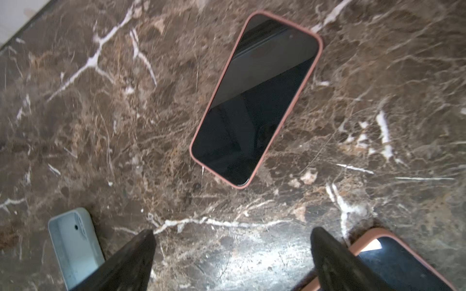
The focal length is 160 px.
How far is the phone case at (266, 13) from where the fingertips are? [centimetres] Round it.
=> 17 cm
